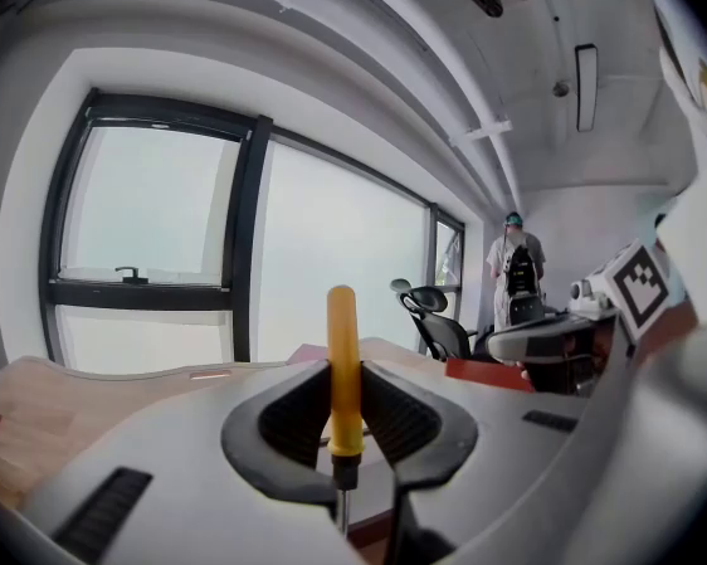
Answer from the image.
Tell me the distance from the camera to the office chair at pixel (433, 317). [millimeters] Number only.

785

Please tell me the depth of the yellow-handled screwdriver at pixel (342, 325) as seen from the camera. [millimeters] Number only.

109

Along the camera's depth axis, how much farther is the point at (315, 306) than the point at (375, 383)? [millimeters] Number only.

1024

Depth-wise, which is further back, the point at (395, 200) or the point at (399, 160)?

point at (395, 200)

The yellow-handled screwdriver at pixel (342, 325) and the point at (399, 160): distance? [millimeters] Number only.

1305

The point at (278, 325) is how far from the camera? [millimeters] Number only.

977

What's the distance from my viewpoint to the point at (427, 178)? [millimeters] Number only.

1279

